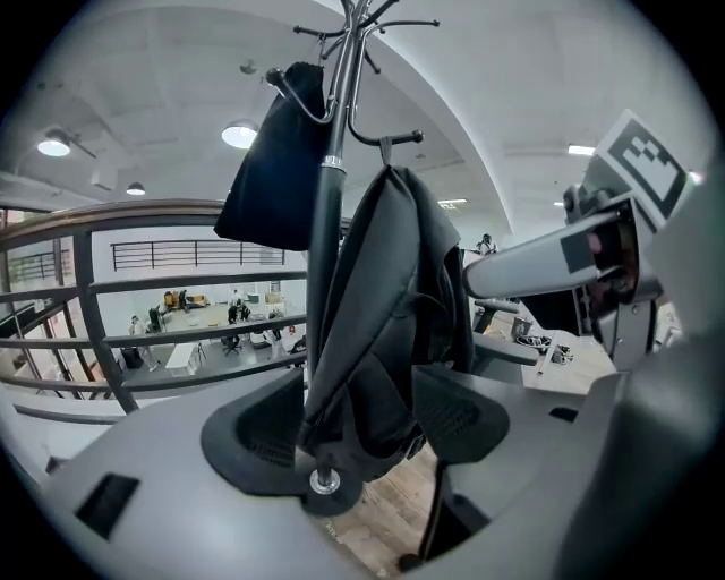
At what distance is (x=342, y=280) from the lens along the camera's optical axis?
0.611 ft

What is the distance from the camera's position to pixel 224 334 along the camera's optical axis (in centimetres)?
47.4

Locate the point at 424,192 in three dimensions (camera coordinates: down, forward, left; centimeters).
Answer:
(-10.3, 16.6, -6.8)

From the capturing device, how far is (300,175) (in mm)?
209

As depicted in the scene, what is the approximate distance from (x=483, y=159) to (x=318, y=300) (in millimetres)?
2549

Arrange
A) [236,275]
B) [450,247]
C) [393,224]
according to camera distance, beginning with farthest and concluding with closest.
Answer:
[236,275]
[393,224]
[450,247]

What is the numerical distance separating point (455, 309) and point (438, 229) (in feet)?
0.251

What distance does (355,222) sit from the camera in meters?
0.186

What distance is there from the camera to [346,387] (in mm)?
152

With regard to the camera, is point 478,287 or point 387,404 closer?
point 478,287

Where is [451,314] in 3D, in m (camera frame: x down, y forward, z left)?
(0.025, 0.144, -0.082)

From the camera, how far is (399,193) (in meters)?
0.173

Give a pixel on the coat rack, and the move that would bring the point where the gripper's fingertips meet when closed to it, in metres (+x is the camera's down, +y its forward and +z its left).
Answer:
[331, 193], offset (-0.182, 0.107, 0.049)

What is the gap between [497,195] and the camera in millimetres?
2270

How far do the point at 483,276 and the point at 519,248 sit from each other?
0.028 metres

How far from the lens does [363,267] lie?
6.74 inches

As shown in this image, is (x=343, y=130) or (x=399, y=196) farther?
(x=343, y=130)

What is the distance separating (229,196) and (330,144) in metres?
0.171
